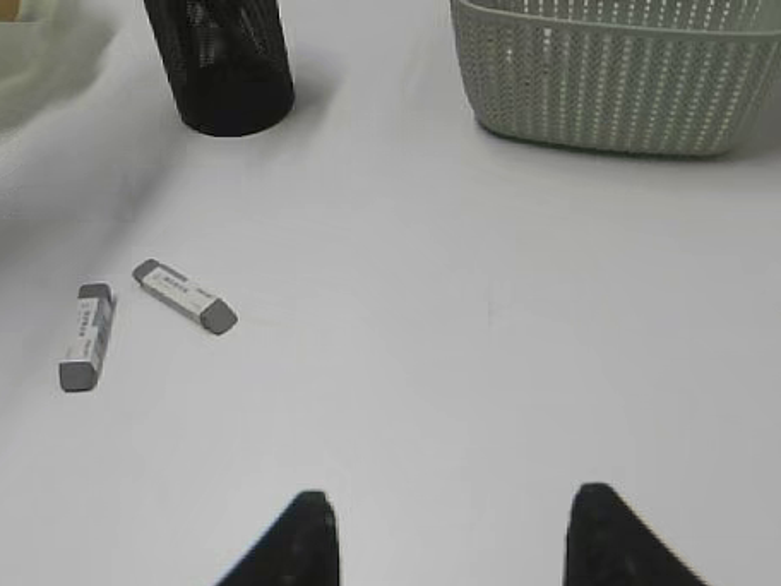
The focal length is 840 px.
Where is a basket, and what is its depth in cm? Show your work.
Position in the image: (607, 76)
Endpoints: (463, 77), (776, 77)
Span in the image = 776 - 463 = 313 px
Actual span: about 17.2 cm
Depth = focal length * actual span / span in the image = 840 * 17.2 / 313 = 46.2 cm
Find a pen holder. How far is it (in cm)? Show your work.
Position in the image: (223, 47)
Endpoints: (166, 73), (285, 49)
Span in the image = sqrt((285 - 166)^2 + (73 - 49)^2) = 121 px
Actual span: about 7.1 cm
Depth = focal length * actual span / span in the image = 840 * 7.1 / 121 = 49.3 cm
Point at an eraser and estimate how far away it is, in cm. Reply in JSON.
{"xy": [161, 281], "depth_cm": 44.1}
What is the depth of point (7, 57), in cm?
56.0
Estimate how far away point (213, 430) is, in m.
0.39
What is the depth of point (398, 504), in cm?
36.6
